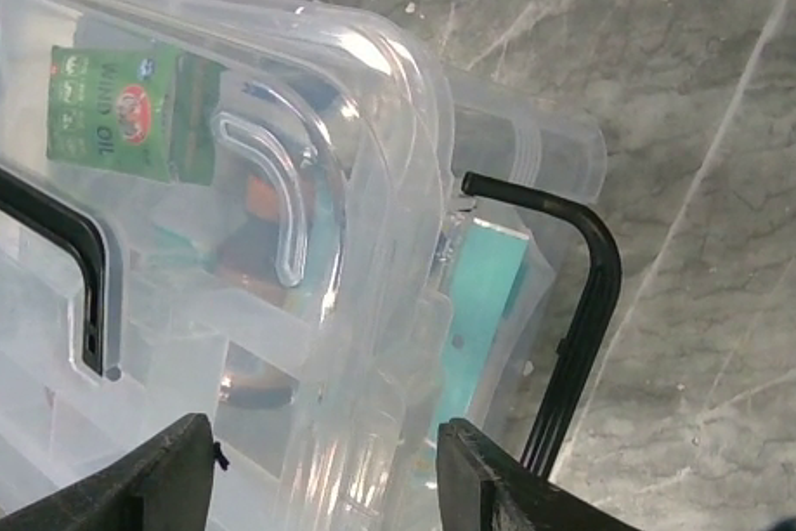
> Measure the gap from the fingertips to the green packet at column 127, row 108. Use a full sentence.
The distance from the fingertips to the green packet at column 127, row 108 is 4.0 in.
